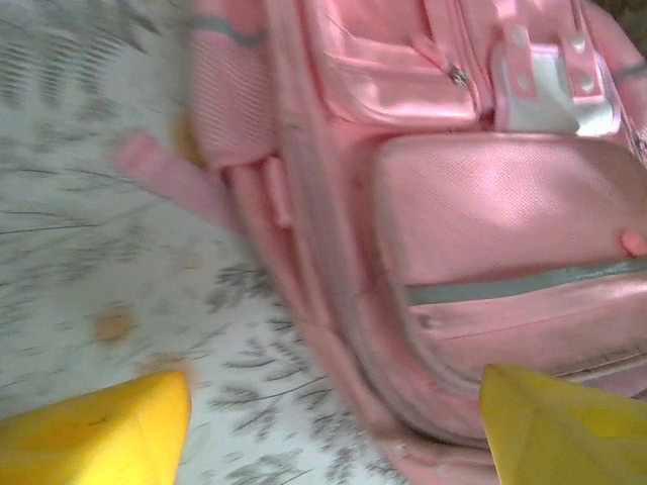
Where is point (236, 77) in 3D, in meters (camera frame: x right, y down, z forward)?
(-0.051, -0.093, 0.219)

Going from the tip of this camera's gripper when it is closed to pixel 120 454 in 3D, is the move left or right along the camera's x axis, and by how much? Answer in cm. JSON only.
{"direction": "left", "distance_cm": 3.7}

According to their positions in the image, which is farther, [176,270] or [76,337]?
[176,270]

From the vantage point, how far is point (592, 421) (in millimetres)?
72

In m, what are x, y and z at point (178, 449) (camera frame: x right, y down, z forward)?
(-0.033, 0.046, 0.087)

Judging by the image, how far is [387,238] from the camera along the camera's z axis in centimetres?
19.4

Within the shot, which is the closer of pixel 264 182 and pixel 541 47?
pixel 264 182

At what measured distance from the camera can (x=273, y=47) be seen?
212mm

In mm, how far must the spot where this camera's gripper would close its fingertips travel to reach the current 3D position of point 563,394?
48

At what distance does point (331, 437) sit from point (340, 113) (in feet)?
0.57

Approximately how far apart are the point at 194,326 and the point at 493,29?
0.28 m

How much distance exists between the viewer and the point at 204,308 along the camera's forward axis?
20.9 cm

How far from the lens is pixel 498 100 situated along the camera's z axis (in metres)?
0.26

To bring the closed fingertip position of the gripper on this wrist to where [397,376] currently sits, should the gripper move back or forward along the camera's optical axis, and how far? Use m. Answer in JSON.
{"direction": "forward", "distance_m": 0.093}

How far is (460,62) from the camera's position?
26.1 cm

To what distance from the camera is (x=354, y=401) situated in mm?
196

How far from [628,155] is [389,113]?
0.19 m

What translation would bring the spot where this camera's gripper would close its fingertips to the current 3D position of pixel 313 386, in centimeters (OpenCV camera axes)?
(-0.9, 4.4, 12.0)

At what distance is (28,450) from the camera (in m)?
0.06

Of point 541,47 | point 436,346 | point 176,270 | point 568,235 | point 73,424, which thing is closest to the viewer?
point 73,424

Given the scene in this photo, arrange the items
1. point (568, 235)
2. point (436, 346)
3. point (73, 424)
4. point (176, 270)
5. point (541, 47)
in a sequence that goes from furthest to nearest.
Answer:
point (541, 47) > point (568, 235) > point (176, 270) > point (436, 346) > point (73, 424)

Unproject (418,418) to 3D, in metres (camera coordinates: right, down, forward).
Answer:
(0.044, 0.085, 0.190)

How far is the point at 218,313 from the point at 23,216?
0.11m

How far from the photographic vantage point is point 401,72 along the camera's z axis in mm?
236

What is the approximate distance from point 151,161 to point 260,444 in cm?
16.6

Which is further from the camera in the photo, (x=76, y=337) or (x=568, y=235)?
(x=568, y=235)

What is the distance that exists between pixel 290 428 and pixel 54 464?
160 mm
